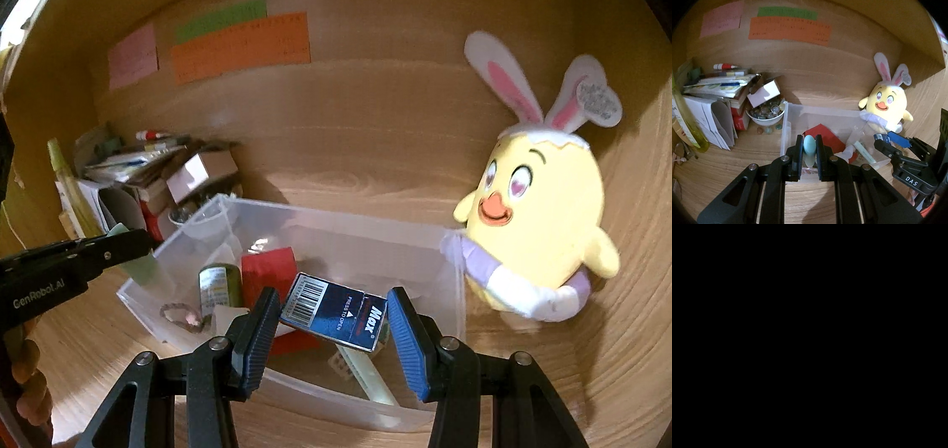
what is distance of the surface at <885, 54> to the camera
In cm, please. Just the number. 27.0
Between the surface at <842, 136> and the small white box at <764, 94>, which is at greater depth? surface at <842, 136>
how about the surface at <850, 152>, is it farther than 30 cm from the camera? no
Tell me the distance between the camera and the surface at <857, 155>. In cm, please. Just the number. 21.2
